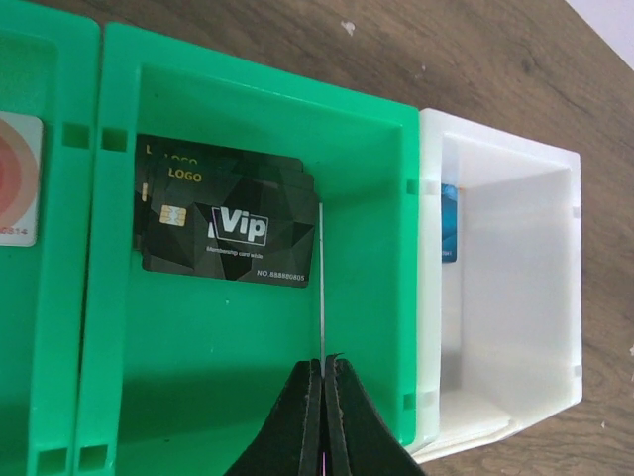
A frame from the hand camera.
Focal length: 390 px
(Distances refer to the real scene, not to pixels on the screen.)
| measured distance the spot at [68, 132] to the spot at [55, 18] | 0.03 m |
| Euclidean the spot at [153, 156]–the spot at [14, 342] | 0.10 m |
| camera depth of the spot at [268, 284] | 0.20 m |
